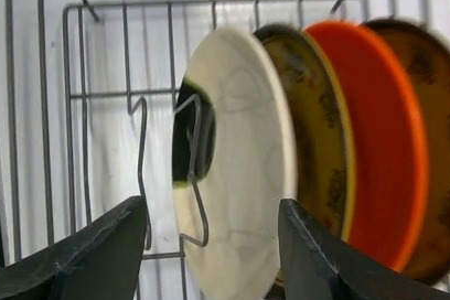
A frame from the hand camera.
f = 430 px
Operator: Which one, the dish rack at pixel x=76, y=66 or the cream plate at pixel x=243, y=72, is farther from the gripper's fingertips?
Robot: the dish rack
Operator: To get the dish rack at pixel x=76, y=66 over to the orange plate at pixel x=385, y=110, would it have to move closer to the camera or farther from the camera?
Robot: closer
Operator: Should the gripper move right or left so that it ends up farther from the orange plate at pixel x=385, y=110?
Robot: left
